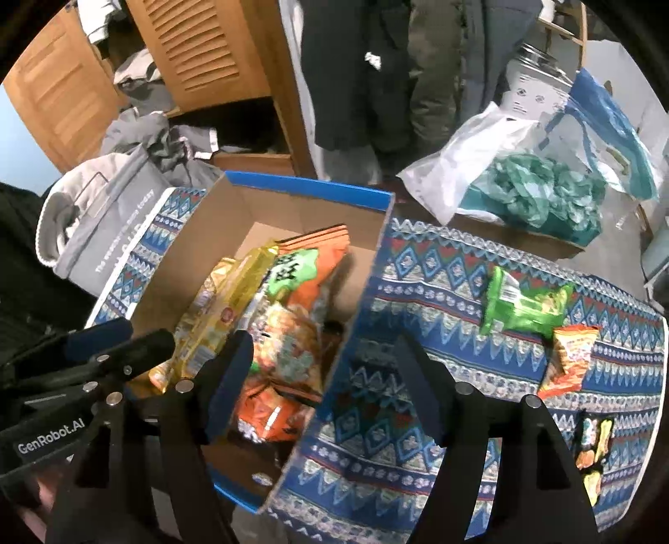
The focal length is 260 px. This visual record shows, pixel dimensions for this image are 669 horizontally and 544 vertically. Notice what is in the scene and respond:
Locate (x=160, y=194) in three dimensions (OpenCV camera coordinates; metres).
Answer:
(-0.386, -0.180, 0.504)

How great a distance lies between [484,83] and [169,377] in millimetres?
639

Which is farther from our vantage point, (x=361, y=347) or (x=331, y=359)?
(x=361, y=347)

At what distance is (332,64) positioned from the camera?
14.17 inches

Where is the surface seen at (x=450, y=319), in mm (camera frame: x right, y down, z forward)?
(143, 55, 265)

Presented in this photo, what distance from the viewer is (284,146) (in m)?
0.836

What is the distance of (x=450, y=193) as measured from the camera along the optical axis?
39.0 cm

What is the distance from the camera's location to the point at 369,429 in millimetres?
222

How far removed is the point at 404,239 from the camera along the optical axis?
32.8 centimetres

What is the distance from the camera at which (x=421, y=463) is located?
0.197 metres

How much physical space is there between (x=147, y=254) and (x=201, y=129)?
615 mm

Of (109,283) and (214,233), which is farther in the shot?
(109,283)

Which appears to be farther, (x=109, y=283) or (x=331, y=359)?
(x=109, y=283)

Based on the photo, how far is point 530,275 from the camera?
0.862ft

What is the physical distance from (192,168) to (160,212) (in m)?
0.416

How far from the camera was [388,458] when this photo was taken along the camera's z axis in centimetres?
20.4

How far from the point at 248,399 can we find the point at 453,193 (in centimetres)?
42.1
